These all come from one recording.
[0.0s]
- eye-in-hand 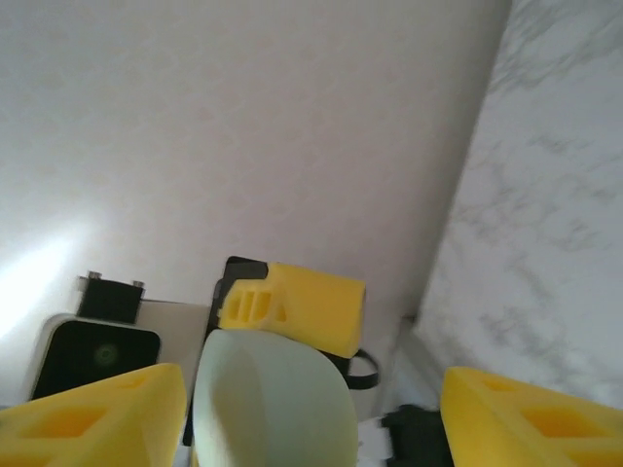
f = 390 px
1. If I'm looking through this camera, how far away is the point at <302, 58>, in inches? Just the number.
24.9
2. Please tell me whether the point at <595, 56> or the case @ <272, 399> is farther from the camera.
point at <595, 56>
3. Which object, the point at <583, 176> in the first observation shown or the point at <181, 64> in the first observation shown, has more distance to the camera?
point at <181, 64> in the first observation shown
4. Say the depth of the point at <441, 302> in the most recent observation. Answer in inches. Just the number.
26.6
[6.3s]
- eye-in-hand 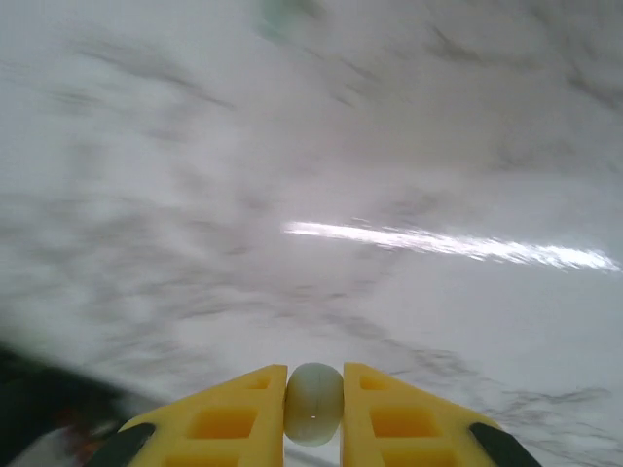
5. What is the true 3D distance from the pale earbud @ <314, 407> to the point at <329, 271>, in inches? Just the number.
3.9
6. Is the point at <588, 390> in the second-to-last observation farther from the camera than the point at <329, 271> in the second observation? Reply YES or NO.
YES
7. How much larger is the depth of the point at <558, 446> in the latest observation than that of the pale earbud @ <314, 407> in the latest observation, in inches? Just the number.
3.4
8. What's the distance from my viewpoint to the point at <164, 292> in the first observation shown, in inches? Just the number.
27.0
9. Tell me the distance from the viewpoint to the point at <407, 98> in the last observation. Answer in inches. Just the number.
5.3
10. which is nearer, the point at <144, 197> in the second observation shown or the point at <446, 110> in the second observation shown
point at <446, 110> in the second observation shown
